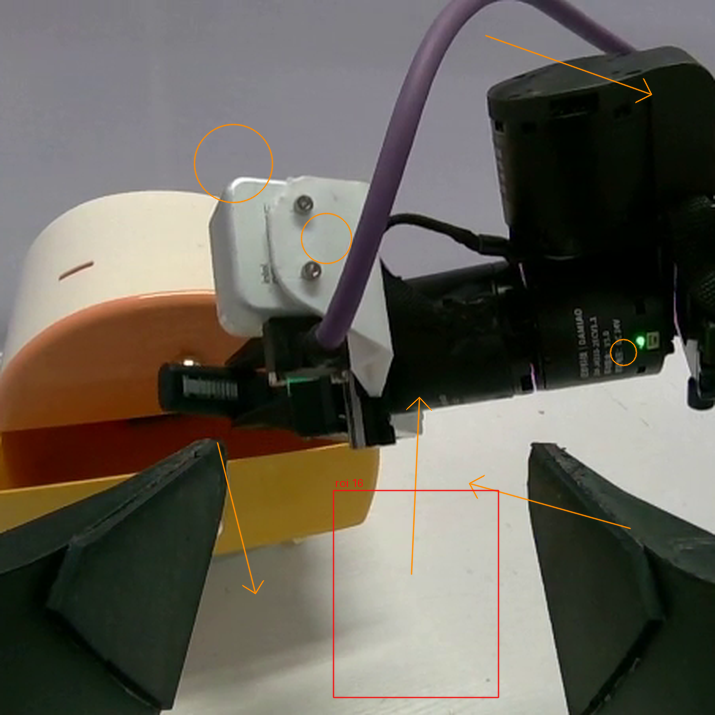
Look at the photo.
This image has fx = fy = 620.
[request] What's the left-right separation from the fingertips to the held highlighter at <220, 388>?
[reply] left: 3.2 inches
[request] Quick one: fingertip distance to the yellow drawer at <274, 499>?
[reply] around 9.9 inches
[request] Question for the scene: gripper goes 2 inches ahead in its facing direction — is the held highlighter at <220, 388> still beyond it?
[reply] yes
